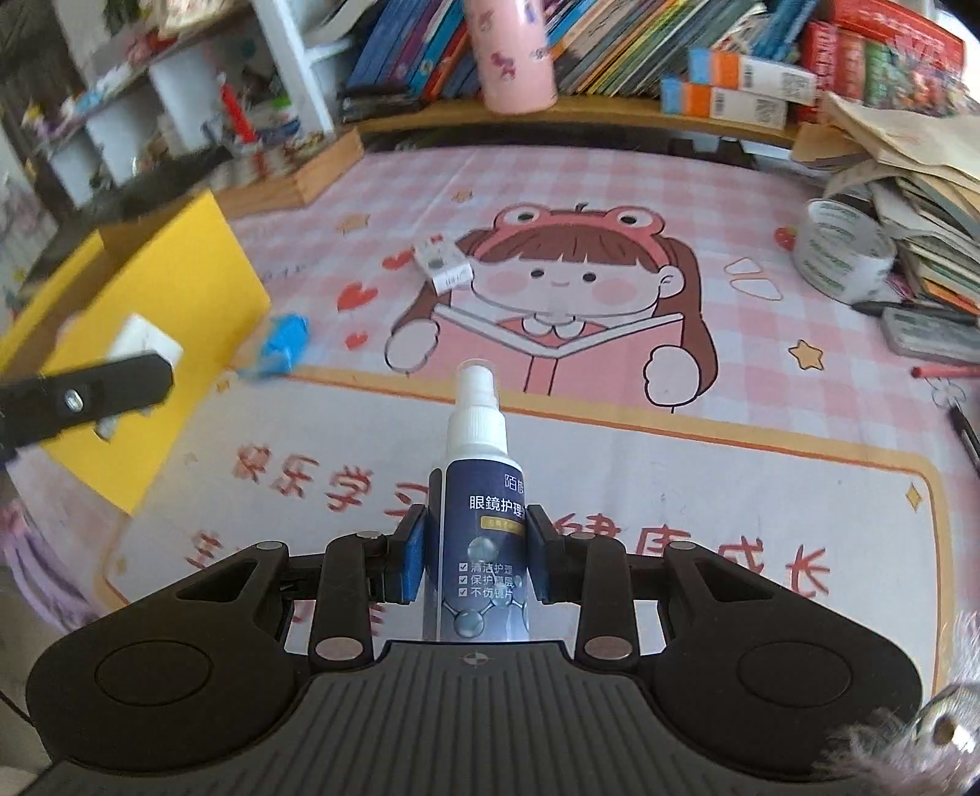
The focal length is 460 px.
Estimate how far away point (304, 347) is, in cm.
30.8
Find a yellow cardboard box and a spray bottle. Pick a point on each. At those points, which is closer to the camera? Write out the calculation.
Yellow cardboard box: at (178, 269), depth: about 26.1 cm
Spray bottle: at (478, 551), depth: about 11.2 cm
Depths: 11.2 < 26.1
Closer: spray bottle
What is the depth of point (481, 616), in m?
0.103
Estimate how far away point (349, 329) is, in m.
0.313
